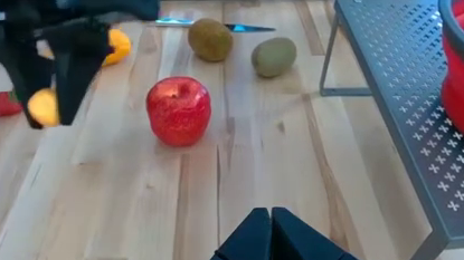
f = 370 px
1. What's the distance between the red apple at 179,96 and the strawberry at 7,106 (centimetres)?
24.8 cm.
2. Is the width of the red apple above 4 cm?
Yes.
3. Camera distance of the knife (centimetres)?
64.3 cm.
